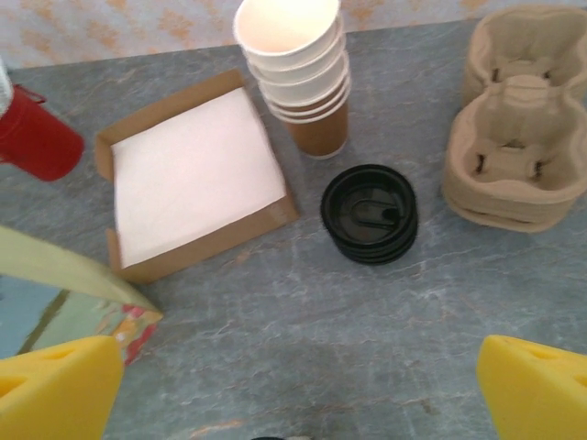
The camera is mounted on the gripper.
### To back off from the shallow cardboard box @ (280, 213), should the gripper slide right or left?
right

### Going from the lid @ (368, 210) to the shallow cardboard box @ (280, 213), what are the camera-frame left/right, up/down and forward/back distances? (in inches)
left: 3.5, down: 0.1, forward: 1.4

